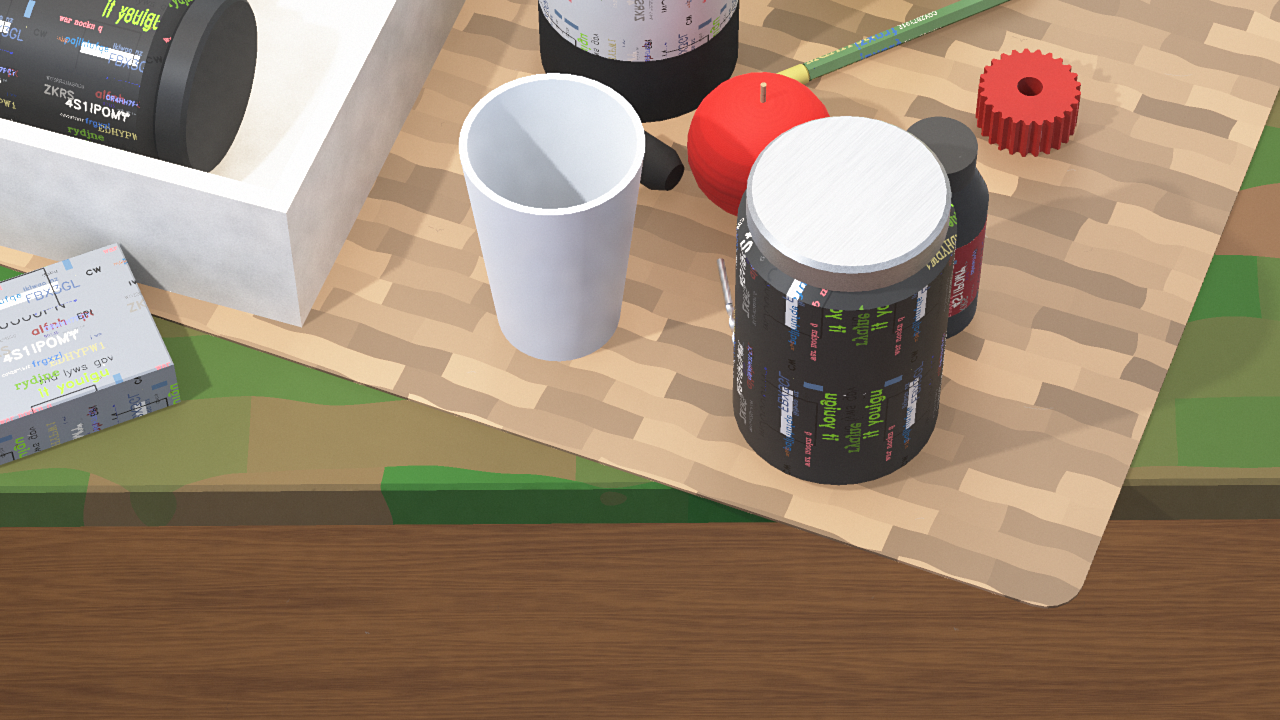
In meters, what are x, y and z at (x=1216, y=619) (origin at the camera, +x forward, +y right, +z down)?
(2.182, 0.360, 0.162)

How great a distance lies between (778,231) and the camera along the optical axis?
1304 mm

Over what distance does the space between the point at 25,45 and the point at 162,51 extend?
0.058 meters

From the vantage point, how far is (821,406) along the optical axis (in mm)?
1357

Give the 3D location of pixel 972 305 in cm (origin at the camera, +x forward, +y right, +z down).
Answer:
(144.6, 13.8, -2.3)

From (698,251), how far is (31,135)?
28.2cm

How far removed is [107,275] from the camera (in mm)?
1438

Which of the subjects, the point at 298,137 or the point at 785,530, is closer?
the point at 298,137

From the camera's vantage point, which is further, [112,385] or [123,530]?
[123,530]

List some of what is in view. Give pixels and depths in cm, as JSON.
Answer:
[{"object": "jar", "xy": [842, 299], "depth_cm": 130.7}]

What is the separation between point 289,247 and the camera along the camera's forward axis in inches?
55.64

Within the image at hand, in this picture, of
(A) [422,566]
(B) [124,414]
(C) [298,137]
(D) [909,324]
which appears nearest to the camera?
(D) [909,324]

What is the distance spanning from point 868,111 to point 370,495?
288mm

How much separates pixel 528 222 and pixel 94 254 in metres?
0.202

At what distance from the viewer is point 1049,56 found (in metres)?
1.515

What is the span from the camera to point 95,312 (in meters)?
1.426

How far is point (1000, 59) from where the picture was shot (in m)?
1.515

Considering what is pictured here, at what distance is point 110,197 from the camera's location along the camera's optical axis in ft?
4.684
